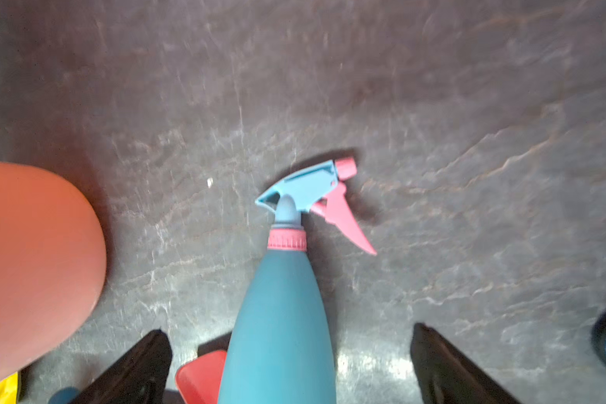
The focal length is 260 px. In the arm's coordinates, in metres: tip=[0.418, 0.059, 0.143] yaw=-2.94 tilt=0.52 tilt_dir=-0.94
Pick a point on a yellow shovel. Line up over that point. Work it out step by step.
Yellow shovel: pixel (4, 392)
Going straight down, the gripper lands at: (323, 260)
Offset right in the picture ≈ -0.360 m
Offset up in the picture ≈ -0.159 m
Picture right, in the arm's axes = (cos(yaw), sin(yaw)) = (cos(-2.94), sin(-2.94)) = (-0.980, -0.200)
Picture up, in the arm's axes = (-sin(yaw), cos(yaw)) = (0.200, -0.980)
Move = offset right × picture right + offset up × picture up = -0.360 × (-0.980, -0.200) + (-0.159) × (0.200, -0.980) = (0.321, 0.228) m
New position = tip + move = (0.418, 0.059) + (0.321, 0.228) = (0.739, 0.287) m
Length of the move = √(0.321² + 0.228²) = 0.394 m
Lined up to begin with (within 0.02 m)? 0.394 ≥ 0.02, so no
